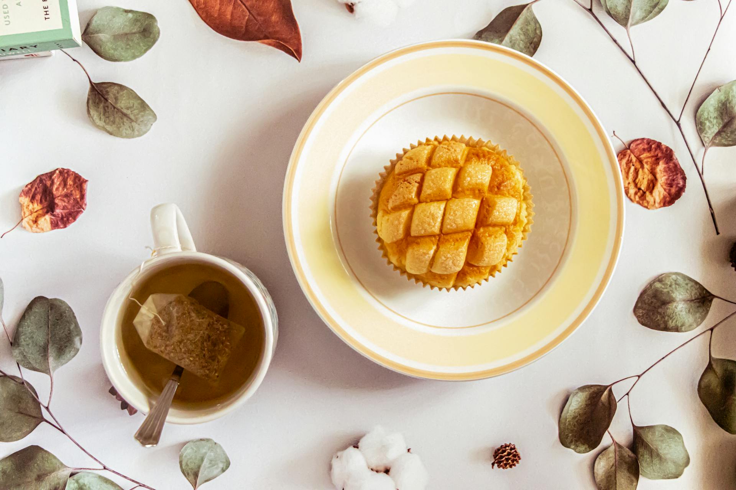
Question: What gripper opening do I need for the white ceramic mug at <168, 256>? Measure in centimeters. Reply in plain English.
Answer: The real-world width of the white ceramic mug at <168, 256> is close to 8.4 cm.

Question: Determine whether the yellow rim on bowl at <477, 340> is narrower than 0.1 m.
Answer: no

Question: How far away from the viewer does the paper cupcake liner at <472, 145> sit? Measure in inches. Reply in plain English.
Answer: The paper cupcake liner at <472, 145> lies at roughly 13.7 in from the camera.

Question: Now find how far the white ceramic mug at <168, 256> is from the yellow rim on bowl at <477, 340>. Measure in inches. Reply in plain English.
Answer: The distance separating the yellow rim on bowl at <477, 340> and the white ceramic mug at <168, 256> is roughly 6.5 in.

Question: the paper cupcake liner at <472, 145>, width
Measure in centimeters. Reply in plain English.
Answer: The true width of the paper cupcake liner at <472, 145> is 8.4 cm.

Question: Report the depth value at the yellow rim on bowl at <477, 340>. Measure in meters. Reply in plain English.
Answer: The yellow rim on bowl at <477, 340> sits 0.337 m from the camera.

